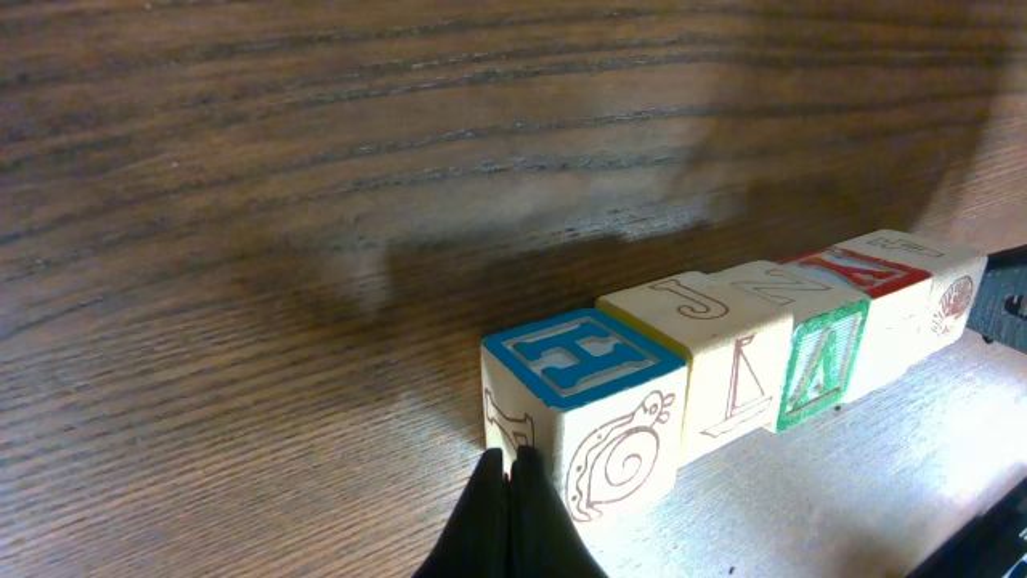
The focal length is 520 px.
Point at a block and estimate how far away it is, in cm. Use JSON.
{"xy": [722, 328], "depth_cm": 10.5}
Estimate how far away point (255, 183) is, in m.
0.079
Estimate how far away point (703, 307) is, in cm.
11.3
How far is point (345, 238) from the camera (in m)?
0.089
